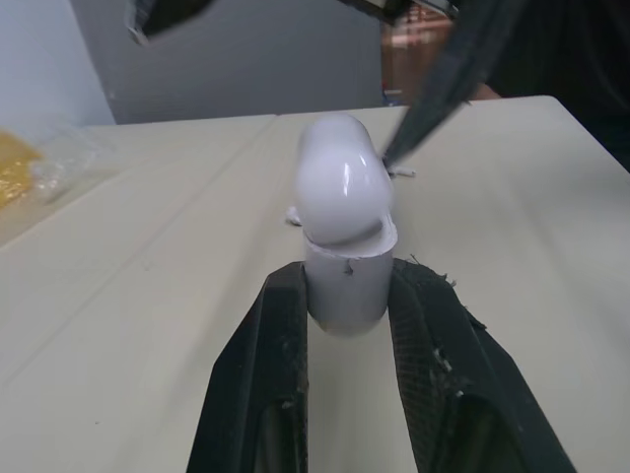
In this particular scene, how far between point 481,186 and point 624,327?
0.16 m

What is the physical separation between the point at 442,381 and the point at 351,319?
0.095 feet

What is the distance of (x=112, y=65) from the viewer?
0.77m

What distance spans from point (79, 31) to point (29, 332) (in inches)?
27.82

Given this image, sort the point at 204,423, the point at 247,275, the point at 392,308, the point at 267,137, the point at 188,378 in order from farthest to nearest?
the point at 267,137 → the point at 247,275 → the point at 188,378 → the point at 392,308 → the point at 204,423

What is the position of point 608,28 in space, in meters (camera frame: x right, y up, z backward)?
(0.589, 0.417, -0.794)

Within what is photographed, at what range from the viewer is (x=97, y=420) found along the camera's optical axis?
193mm

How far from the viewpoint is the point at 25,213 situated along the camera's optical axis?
1.406ft

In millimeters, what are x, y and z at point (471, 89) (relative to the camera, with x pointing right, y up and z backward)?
(39, 37, -99)

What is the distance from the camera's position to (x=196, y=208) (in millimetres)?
378

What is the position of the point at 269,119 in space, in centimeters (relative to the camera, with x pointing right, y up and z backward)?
(-6.9, 17.6, -60.0)

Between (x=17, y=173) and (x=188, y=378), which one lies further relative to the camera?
(x=17, y=173)

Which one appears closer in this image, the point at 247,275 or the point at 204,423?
the point at 204,423

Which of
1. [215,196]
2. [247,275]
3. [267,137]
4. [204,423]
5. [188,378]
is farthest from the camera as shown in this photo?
[267,137]

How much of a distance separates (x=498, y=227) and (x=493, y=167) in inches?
3.97

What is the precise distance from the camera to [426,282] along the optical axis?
0.08 meters

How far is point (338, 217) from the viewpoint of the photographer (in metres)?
0.08

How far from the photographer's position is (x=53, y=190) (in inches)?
16.97

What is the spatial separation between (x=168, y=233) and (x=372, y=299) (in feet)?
0.97

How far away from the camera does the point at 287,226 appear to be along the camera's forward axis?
1.067 feet

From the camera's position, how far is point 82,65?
29.68 inches

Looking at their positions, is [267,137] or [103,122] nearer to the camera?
[267,137]

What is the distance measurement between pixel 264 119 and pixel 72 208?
0.970 ft
